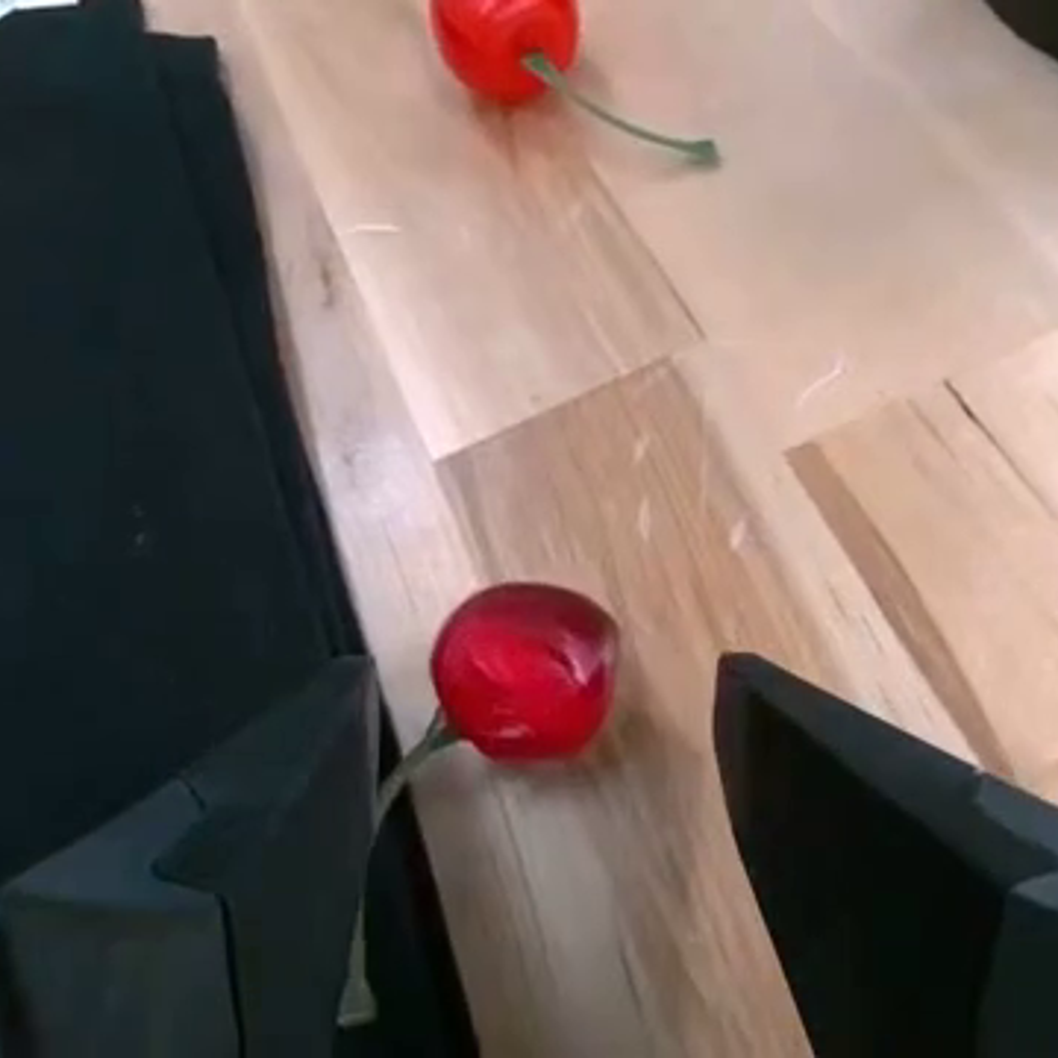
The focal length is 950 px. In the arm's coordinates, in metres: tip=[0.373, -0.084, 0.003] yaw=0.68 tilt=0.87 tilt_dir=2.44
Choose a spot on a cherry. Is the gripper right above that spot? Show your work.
Cherry: at (521, 668)
Where the gripper would land: (561, 694)
Error right in the image ≈ -0.004 m
Error up in the image ≈ 0.002 m
Image right, in the arm's axes = (cos(yaw), sin(yaw)) = (cos(0.68), sin(0.68)) = (0.778, 0.629)
Image up, in the arm's axes = (-sin(yaw), cos(yaw)) = (-0.629, 0.778)
Move = error right × image right + error up × image up = -0.004 × (0.778, 0.629) + 0.002 × (-0.629, 0.778) = (-0.004, -0.001) m
New position = tip + move = (0.373, -0.084) + (-0.004, -0.001) = (0.369, -0.085) m
Length of the move = √((-0.004)² + (-0.001)²) = 0.004 m
Lined up (within 0.02 m)? 0.004 < 0.02, so yes
